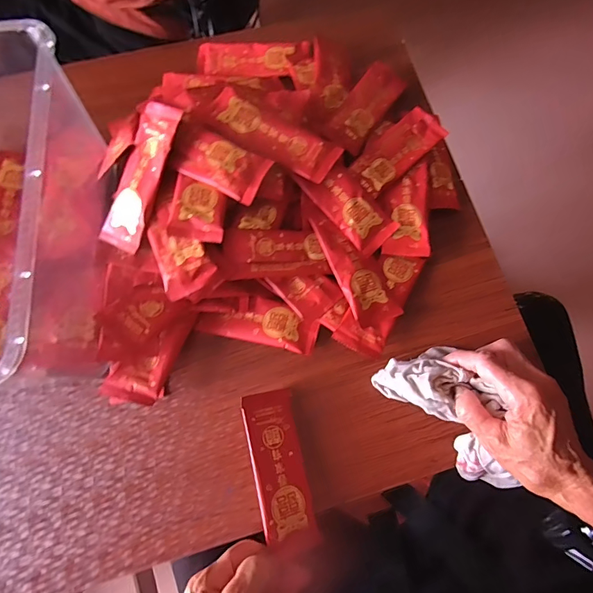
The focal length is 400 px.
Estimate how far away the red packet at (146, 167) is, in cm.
37.1
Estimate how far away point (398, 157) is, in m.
0.420
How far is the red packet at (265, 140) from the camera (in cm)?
38.6
